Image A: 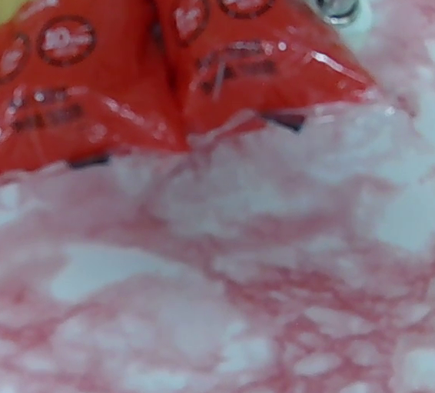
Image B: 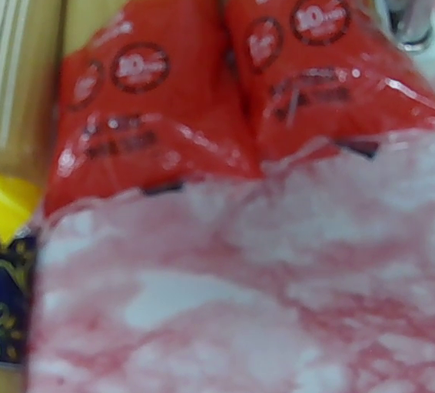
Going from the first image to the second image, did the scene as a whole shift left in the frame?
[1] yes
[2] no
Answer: 2
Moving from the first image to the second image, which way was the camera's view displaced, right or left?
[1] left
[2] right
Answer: 1
